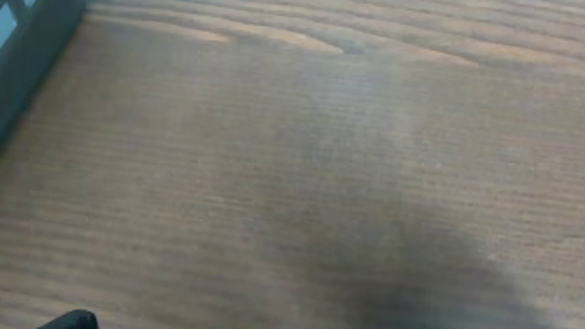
Input: Distance of the point at (535,200) from camera < 20 inches? Answer yes or no.
Output: Yes.
Input: How far from the camera would you say the point at (242,203) is? Reply in plain English.
Output: Maybe 9.8 inches.
Input: Say the depth of the point at (237,289). Reply in plain English.
Output: 8.9 inches or so.
Input: Report the depth value at the point at (156,261). Reply in plain English.
Output: Depth: 9.3 inches.
Input: From this vantage point, how far off is the point at (160,79)? Reply in plain English.
Output: Looks like 11.7 inches.
Input: distance from camera to the point at (130,83)? Reply in plain English.
Output: It's roughly 11.7 inches from the lens.
